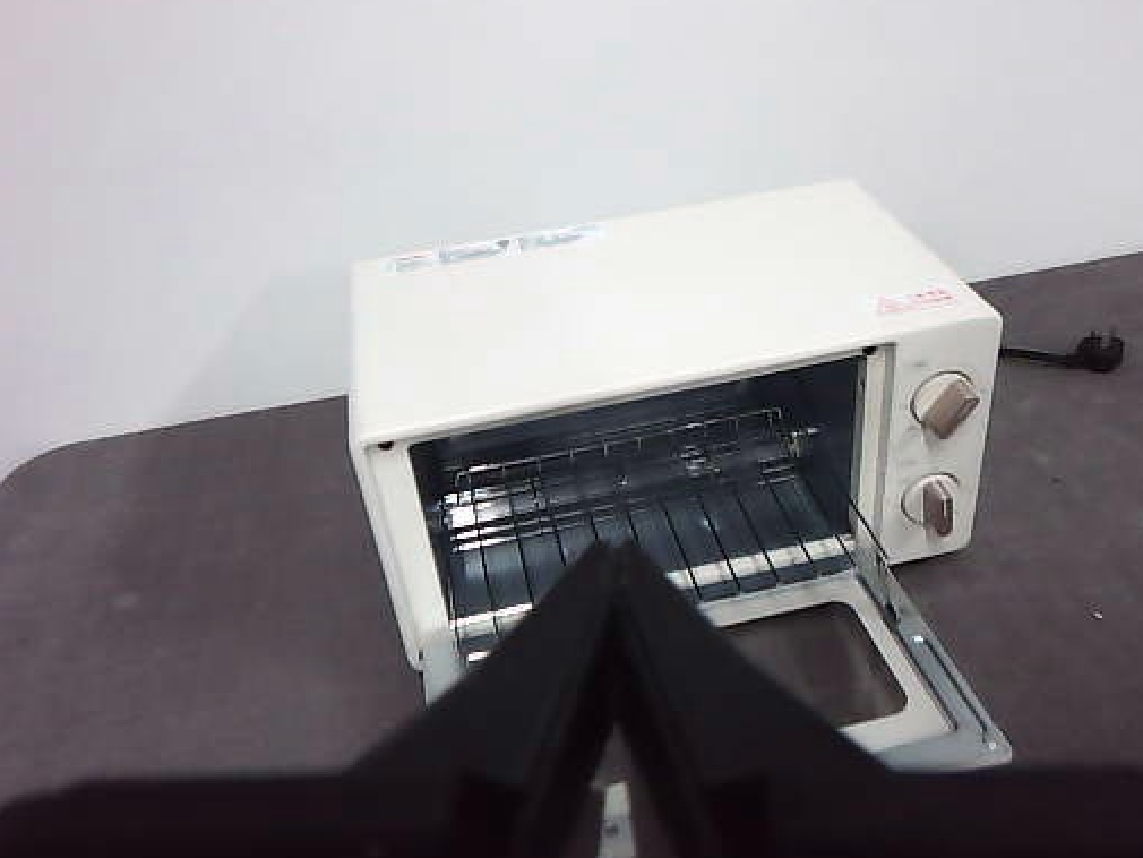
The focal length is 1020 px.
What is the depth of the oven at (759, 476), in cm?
60.3
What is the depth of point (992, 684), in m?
0.612
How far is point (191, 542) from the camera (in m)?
0.780
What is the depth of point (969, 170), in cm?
94.5
